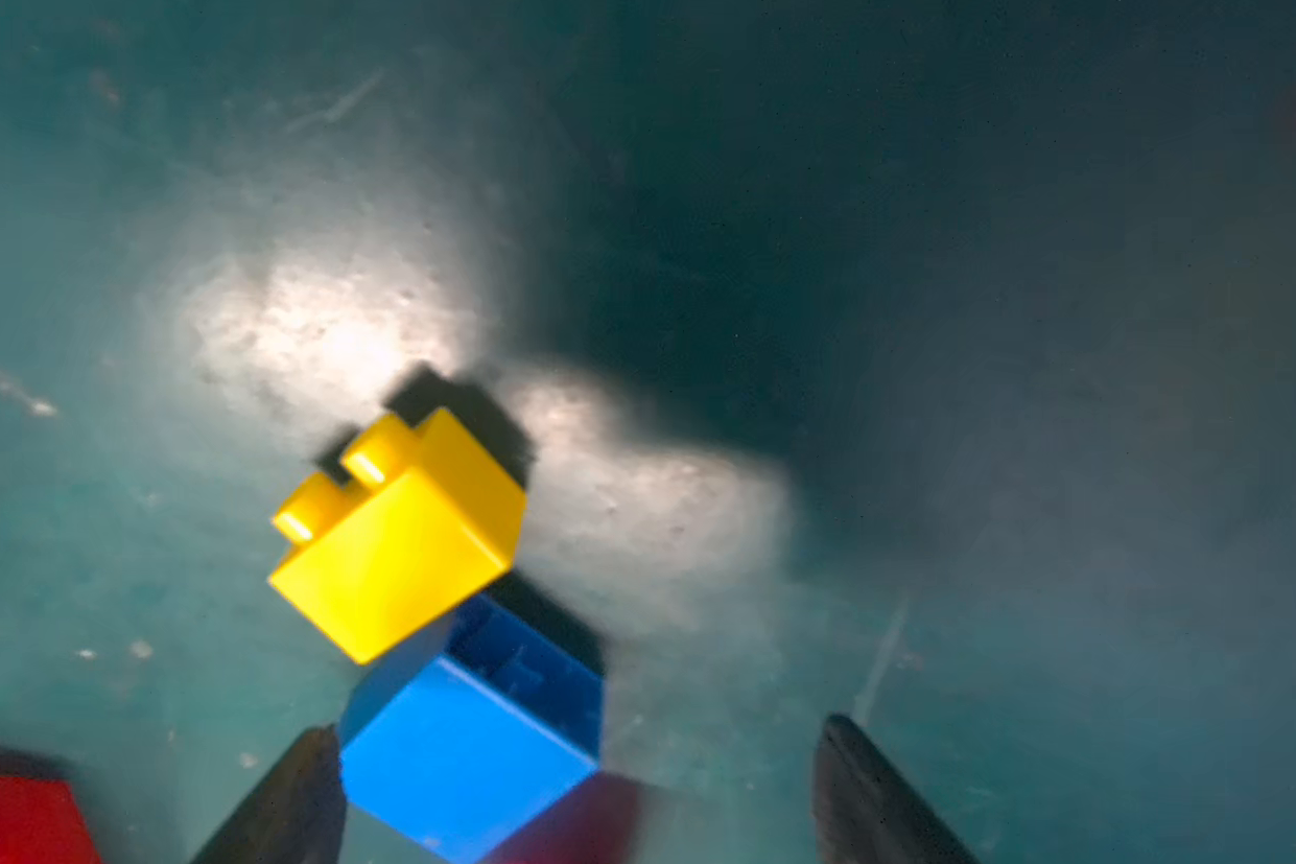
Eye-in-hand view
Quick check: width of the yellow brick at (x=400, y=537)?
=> 0.023 m.
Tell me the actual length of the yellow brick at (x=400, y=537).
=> 0.036 m.
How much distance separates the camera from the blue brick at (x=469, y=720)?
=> 0.109 m.
